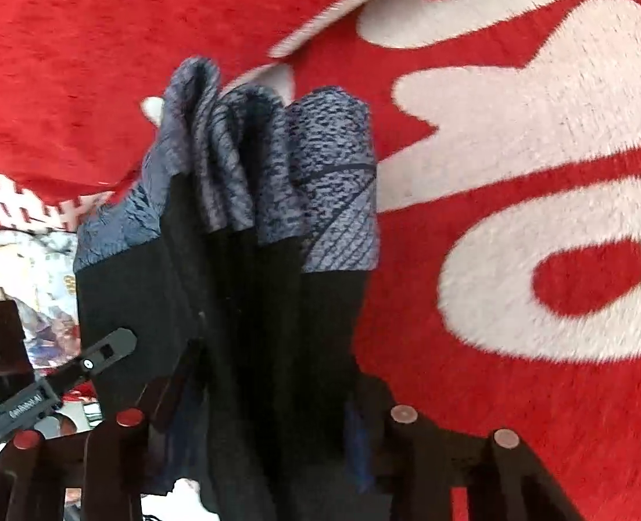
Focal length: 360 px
In this image, is the pants seen at (272, 327) over 300 millimetres away from the camera?
A: Yes
B: No
Answer: B: No
Compute the depth of the waistband seen at (272, 170) in camera coordinates.
A: 103 millimetres
B: 50 millimetres
Answer: A: 103 millimetres
Kindly provide the distance between the pants seen at (272, 327) and the waistband seen at (272, 170).
A: 156 millimetres
B: 46 millimetres
C: 85 millimetres
Answer: B: 46 millimetres
Estimate the camera's range to the point at (399, 433).
A: 123 millimetres
B: 77 millimetres
C: 198 millimetres
Answer: B: 77 millimetres
Is it the point at (489, 380) or the point at (422, 222) that's farther from the camera?
A: the point at (422, 222)
B: the point at (489, 380)
Answer: A: the point at (422, 222)
From where this photo was taken, how far away is the point at (51, 327)?
A: 443 millimetres
B: 3001 millimetres
C: 1586 millimetres
D: 838 millimetres
Answer: D: 838 millimetres
What distance separates the point at (477, 300) from the camera?
A: 210 millimetres
B: 121 millimetres
C: 70 millimetres
D: 40 millimetres
Answer: B: 121 millimetres
What's the distance from my viewpoint to the point at (515, 69)?
A: 103 millimetres
B: 62 millimetres
Answer: A: 103 millimetres
